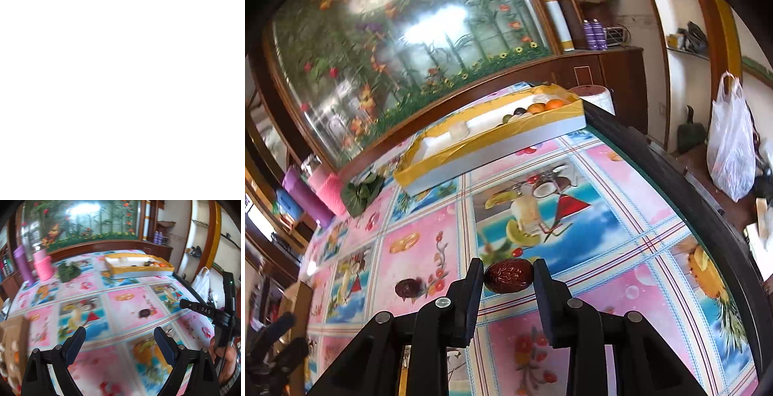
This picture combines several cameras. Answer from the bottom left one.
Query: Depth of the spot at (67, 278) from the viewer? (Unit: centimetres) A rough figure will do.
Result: Roughly 31 cm.
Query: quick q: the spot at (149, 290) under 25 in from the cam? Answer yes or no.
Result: Yes.
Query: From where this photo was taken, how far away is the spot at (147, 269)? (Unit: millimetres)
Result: Roughly 323 mm.
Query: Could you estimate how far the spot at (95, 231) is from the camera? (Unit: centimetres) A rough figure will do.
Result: Roughly 96 cm.
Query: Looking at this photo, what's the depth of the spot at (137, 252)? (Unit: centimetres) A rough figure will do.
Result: Roughly 52 cm.
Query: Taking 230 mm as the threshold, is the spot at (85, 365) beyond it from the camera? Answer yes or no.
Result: No.
